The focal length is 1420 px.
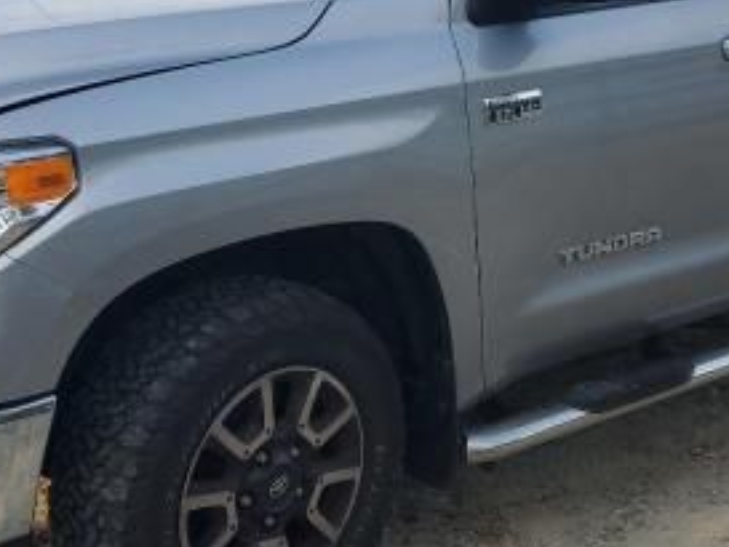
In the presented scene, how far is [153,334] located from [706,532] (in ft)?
5.61

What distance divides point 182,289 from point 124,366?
21cm

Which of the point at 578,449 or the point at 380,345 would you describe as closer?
the point at 380,345

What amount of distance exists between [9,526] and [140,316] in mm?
476

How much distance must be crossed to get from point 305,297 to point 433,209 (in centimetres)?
35

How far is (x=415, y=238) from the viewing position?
310 cm

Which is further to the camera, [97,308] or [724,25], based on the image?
[724,25]

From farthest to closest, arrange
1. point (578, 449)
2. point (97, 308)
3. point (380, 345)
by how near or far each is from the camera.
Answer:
1. point (578, 449)
2. point (380, 345)
3. point (97, 308)

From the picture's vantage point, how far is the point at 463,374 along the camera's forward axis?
3289mm

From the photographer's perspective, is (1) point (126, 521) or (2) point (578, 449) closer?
(1) point (126, 521)

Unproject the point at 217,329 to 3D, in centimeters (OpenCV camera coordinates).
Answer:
(-29, 11, 284)

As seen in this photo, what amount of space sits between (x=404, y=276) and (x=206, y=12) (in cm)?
74

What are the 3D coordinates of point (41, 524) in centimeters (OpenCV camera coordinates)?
(-83, 65, 372)

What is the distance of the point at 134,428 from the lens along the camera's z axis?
2.75 meters

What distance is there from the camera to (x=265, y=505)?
3024mm

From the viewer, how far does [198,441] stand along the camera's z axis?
2.85 meters

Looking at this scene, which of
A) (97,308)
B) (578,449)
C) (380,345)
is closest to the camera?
(97,308)

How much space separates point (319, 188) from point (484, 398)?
0.80 metres

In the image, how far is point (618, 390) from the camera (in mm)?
3543

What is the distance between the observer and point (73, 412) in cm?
282

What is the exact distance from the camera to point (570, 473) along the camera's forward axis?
412 cm

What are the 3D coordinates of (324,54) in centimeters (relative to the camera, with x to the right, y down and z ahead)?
(-8, -46, 294)

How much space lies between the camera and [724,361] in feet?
12.5
